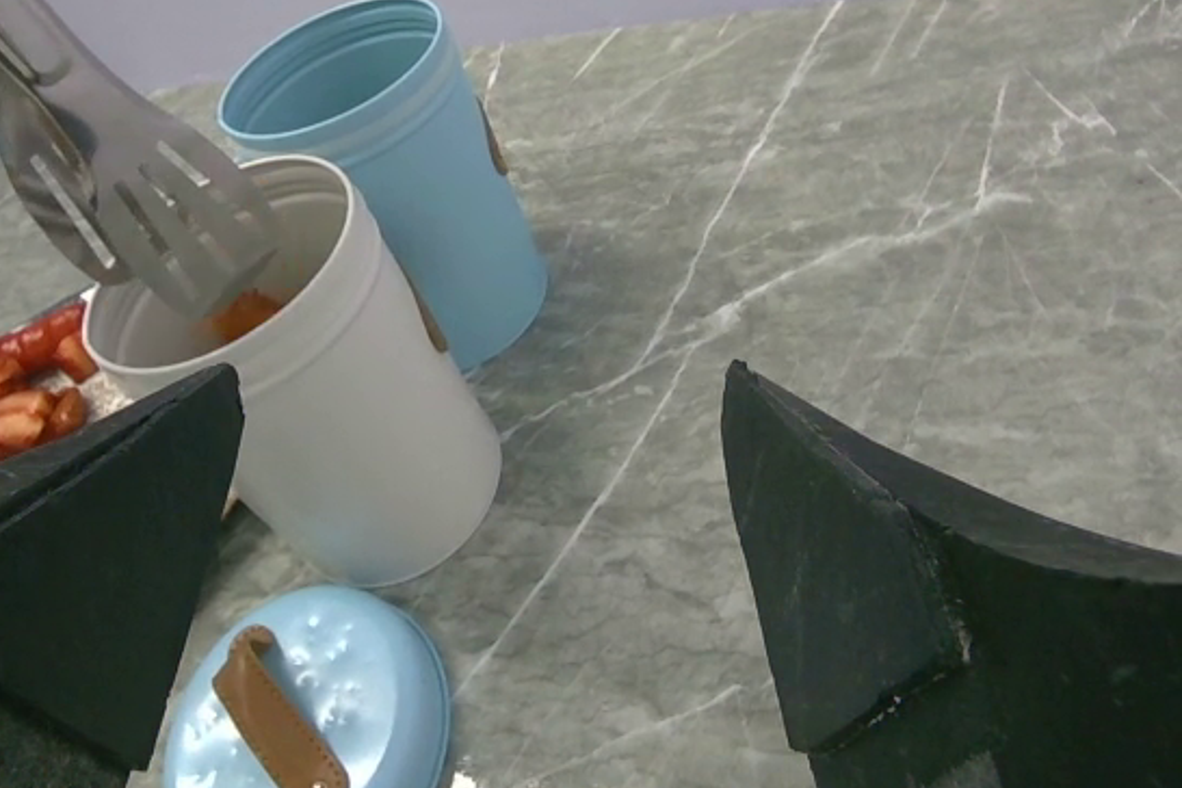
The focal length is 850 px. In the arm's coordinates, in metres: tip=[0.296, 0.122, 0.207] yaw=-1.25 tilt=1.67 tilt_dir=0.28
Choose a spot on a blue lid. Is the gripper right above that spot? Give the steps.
Blue lid: pixel (351, 657)
Going straight down, the gripper lands at: (692, 752)
Offset right in the picture: about -0.116 m
Offset up in the picture: about 0.035 m
Picture right, in the arm's axes = (cos(yaw), sin(yaw)) = (cos(-1.25), sin(-1.25)) = (0.315, -0.949)
Picture up, in the arm's axes = (-sin(yaw), cos(yaw)) = (0.949, 0.315)
Move = offset right * picture right + offset up * picture up = -0.116 * (0.315, -0.949) + 0.035 * (0.949, 0.315) = (-0.003, 0.121) m
Target = tip + move = (0.296, 0.122) + (-0.003, 0.121) = (0.293, 0.243) m
Distance to move = sqrt((-0.003)^2 + 0.121^2) = 0.121 m
Lined up (within 0.02 m)? 0.121 >= 0.02, so no
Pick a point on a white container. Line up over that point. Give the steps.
White container: pixel (366, 466)
Going straight down, the gripper lands at: (692, 752)
Offset right in the picture: about -0.093 m
Offset up in the picture: about 0.084 m
Picture right, in the arm's axes = (cos(yaw), sin(yaw)) = (cos(-1.25), sin(-1.25)) = (0.315, -0.949)
Picture up, in the arm's axes = (-sin(yaw), cos(yaw)) = (0.949, 0.315)
Move = offset right * picture right + offset up * picture up = -0.093 * (0.315, -0.949) + 0.084 * (0.949, 0.315) = (0.050, 0.115) m
Target = tip + move = (0.296, 0.122) + (0.050, 0.115) = (0.346, 0.237) m
Distance to move = sqrt(0.050^2 + 0.115^2) = 0.125 m
Lined up to begin with (within 0.02 m)? 0.125 >= 0.02, so no
